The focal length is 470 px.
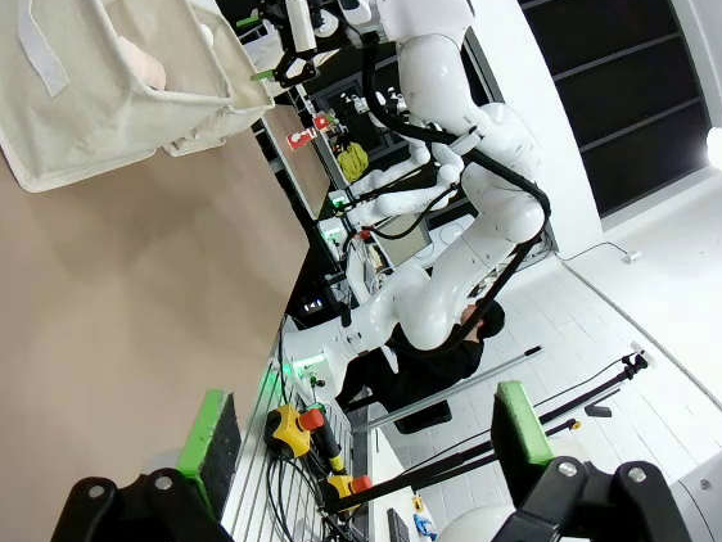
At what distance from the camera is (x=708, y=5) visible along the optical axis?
307.8 cm

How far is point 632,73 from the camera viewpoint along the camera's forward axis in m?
3.987

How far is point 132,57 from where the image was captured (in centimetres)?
46.6

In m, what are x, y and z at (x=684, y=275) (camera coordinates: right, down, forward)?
(2.745, 0.043, 3.296)

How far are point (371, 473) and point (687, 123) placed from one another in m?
5.185

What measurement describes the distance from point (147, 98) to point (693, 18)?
5.436 metres

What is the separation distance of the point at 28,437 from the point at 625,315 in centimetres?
389.3

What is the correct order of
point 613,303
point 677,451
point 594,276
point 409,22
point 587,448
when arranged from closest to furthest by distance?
point 409,22 → point 677,451 → point 587,448 → point 613,303 → point 594,276

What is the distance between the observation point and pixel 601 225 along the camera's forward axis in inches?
177.28

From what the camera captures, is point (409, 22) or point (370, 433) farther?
point (370, 433)

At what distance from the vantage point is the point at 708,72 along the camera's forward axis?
3.686 metres

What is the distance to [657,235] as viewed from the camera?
3.948m

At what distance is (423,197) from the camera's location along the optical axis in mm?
2127

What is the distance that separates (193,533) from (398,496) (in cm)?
134.2

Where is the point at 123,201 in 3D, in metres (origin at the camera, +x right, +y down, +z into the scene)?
(-0.251, -0.074, 0.446)

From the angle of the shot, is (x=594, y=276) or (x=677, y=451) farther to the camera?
(x=594, y=276)

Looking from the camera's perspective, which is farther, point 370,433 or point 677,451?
point 677,451

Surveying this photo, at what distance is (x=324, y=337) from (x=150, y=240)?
66.5 centimetres

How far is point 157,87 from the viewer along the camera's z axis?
0.507 meters

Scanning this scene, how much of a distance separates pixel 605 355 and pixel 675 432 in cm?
95.6

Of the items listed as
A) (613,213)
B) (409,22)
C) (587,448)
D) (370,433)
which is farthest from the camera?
(613,213)

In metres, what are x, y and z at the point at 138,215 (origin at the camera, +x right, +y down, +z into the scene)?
(-0.240, -0.060, 0.461)

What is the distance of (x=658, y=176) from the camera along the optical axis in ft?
14.251
